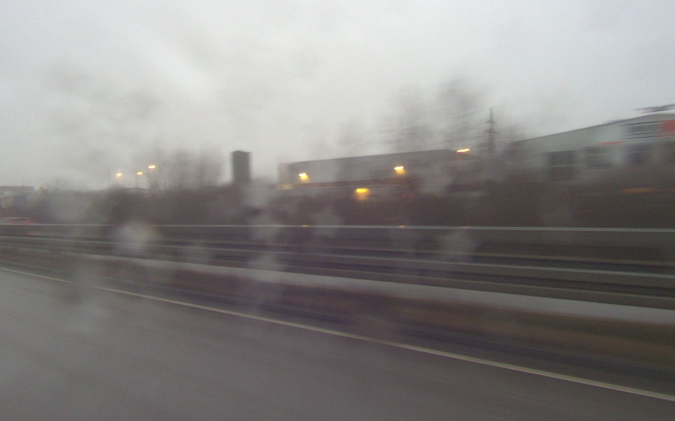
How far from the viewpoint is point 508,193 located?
21600 millimetres

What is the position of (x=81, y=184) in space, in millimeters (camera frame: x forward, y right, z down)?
(45617, -25785, -2569)

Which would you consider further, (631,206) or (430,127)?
(430,127)

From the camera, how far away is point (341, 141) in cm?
3093

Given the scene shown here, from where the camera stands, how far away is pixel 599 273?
508 centimetres

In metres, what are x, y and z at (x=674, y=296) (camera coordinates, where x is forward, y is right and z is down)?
(4.72, 3.10, 0.78)

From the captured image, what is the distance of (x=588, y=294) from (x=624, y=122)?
51.8 metres

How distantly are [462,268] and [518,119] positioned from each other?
21.3 meters

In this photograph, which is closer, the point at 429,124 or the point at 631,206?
the point at 631,206

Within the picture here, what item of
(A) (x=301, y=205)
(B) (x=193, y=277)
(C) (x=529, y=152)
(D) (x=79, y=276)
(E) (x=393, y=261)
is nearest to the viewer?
(E) (x=393, y=261)

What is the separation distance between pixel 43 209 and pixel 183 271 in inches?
1816

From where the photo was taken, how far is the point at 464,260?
6398 mm

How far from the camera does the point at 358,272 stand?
22.1 ft

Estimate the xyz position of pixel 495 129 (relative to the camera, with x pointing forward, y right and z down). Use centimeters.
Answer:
(2461, 784, -393)

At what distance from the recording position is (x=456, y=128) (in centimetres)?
2581

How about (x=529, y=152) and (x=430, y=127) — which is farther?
(x=430, y=127)

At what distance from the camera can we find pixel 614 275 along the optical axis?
5.02m

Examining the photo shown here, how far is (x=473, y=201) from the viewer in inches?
859

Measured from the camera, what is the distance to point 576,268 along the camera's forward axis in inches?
219

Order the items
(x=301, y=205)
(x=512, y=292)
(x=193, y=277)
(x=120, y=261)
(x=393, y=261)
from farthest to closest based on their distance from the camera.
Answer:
(x=301, y=205) → (x=120, y=261) → (x=193, y=277) → (x=393, y=261) → (x=512, y=292)

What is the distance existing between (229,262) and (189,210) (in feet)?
81.0

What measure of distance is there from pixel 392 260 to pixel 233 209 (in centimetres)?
2360

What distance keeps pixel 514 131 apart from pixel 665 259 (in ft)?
68.5
